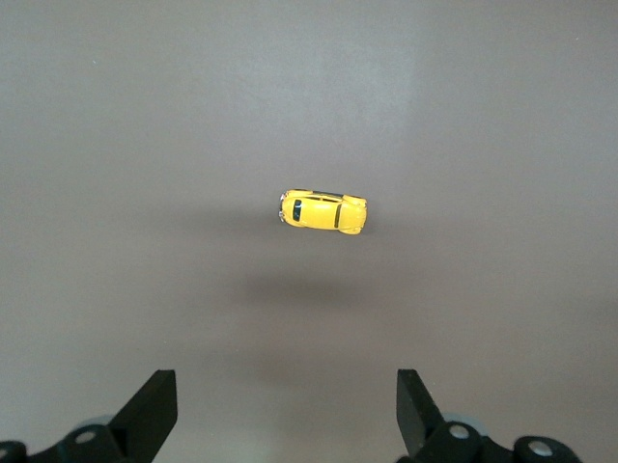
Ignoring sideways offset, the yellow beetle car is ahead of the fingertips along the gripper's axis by 0.295 meters.
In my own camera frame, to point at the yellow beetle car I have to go up.
